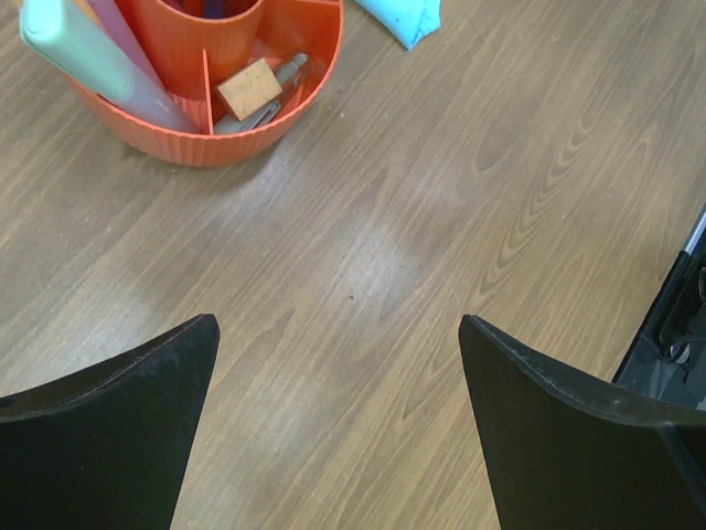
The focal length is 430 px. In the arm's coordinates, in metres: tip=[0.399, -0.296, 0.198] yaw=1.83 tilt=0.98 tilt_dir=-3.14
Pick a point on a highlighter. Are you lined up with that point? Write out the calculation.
Highlighter: pixel (55, 28)
Spot straight below the gripper: (262, 309)
Offset right in the picture ≈ -0.095 m
Offset up in the picture ≈ 0.104 m
Picture right, in the arm's axes = (cos(yaw), sin(yaw)) = (cos(1.83), sin(1.83)) = (-0.256, 0.967)
Picture up, in the arm's axes = (-sin(yaw), cos(yaw)) = (-0.967, -0.256)
Move = offset right · picture right + offset up · picture up = -0.095 · (-0.256, 0.967) + 0.104 · (-0.967, -0.256) = (-0.076, -0.118) m
Goal = tip + move = (0.399, -0.296) + (-0.076, -0.118) = (0.323, -0.414) m
Length of the move = √((-0.076)² + (-0.118)²) = 0.140 m
Lined up (within 0.02 m)? 0.140 ≥ 0.02, so no
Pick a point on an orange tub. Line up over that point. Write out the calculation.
Orange tub: pixel (194, 52)
Spot straight below the gripper: (262, 309)
Offset right in the picture ≈ -0.049 m
Offset up in the picture ≈ 0.128 m
Picture right, in the arm's axes = (cos(yaw), sin(yaw)) = (cos(1.83), sin(1.83)) = (-0.256, 0.967)
Picture up, in the arm's axes = (-sin(yaw), cos(yaw)) = (-0.967, -0.256)
Move = offset right · picture right + offset up · picture up = -0.049 · (-0.256, 0.967) + 0.128 · (-0.967, -0.256) = (-0.111, -0.080) m
Goal = tip + move = (0.399, -0.296) + (-0.111, -0.080) = (0.288, -0.376) m
Length of the move = √((-0.111)² + (-0.080)²) = 0.137 m
Lined up already (within 0.02 m)? 0.137 ≥ 0.02, so no
